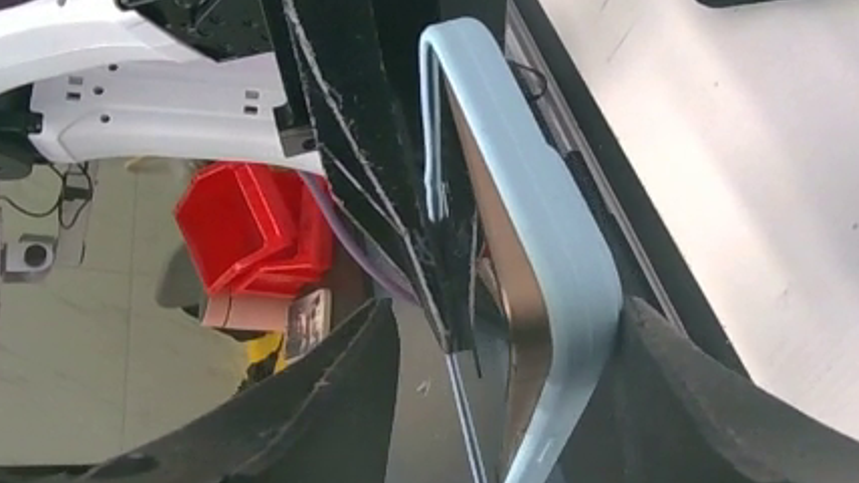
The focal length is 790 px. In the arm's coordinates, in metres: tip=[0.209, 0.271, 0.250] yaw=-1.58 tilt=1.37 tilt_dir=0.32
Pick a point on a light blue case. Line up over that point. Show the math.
Light blue case: at (570, 254)
Where the gripper would land: (514, 313)
Error right in the picture ~ 0.023 m
Error up in the picture ~ 0.006 m
Picture right, in the arm's axes = (cos(yaw), sin(yaw)) = (cos(-1.58), sin(-1.58)) = (-0.009, -1.000)
Picture up, in the arm's axes = (-sin(yaw), cos(yaw)) = (1.000, -0.009)
Move = error right * picture right + error up * picture up = 0.023 * (-0.009, -1.000) + 0.006 * (1.000, -0.009) = (0.006, -0.023) m
Target = tip + move = (0.209, 0.271) + (0.006, -0.023) = (0.215, 0.248) m
Distance to move = sqrt(0.006**2 + (-0.023)**2) = 0.024 m
Lined up to begin with (within 0.02 m)? 0.024 >= 0.02, so no
